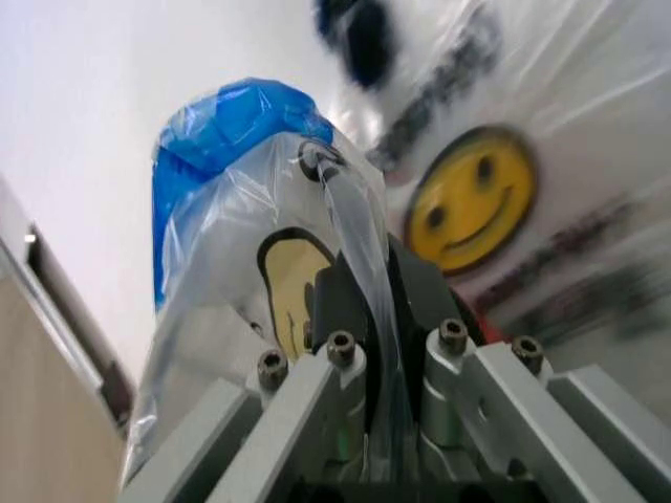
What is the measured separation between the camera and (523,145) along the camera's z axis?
0.283 metres

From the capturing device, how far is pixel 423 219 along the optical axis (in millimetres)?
337

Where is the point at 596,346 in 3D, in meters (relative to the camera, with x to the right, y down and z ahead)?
(0.228, 0.059, 0.292)

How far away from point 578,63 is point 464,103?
0.269ft

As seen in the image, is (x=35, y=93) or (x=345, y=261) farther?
(x=35, y=93)

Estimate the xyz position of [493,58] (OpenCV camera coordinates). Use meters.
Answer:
(0.129, -0.119, 0.272)

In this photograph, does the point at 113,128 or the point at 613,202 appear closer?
the point at 613,202

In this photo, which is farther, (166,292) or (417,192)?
(417,192)

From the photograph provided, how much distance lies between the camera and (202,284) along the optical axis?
19.0cm

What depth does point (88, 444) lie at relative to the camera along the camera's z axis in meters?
1.597

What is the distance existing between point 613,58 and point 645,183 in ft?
0.235

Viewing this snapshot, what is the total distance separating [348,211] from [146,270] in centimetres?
61.5

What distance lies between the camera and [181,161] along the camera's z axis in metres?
0.179

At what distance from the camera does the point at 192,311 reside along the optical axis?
0.197 m

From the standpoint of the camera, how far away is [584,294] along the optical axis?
0.289 metres

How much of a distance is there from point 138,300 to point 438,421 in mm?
708

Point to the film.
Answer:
(362, 263)

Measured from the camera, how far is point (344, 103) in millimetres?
343
